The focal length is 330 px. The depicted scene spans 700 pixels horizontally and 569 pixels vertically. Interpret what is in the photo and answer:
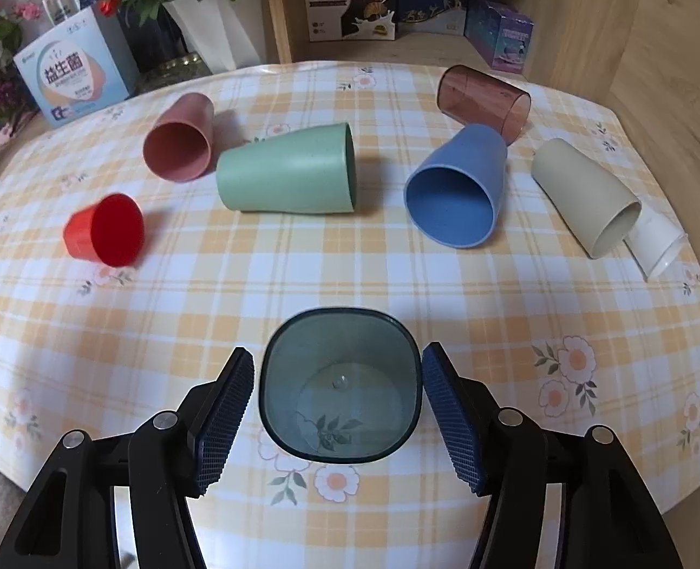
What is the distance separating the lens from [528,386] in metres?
0.199

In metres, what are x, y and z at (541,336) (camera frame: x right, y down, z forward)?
(0.141, 0.039, 0.216)

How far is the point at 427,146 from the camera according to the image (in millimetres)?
317

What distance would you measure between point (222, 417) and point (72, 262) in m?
0.312

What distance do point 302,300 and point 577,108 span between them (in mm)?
496

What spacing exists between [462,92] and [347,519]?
390 mm

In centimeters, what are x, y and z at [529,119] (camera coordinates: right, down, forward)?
(23.8, -21.3, 35.5)

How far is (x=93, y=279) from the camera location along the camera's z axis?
0.815 ft

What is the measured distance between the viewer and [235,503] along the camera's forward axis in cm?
16.7

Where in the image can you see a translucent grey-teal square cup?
(340, 390)

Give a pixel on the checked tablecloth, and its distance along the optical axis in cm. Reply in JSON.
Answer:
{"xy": [286, 282], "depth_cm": 24.3}

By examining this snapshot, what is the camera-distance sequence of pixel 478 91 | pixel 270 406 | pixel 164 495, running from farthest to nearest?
1. pixel 478 91
2. pixel 270 406
3. pixel 164 495

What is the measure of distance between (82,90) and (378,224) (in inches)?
27.52

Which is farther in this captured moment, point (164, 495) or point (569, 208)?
point (569, 208)

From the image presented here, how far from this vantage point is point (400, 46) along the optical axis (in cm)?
51.3

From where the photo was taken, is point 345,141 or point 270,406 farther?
point 345,141

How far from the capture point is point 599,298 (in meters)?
0.229

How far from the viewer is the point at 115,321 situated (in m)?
0.227

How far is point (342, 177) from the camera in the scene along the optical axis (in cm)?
22.0
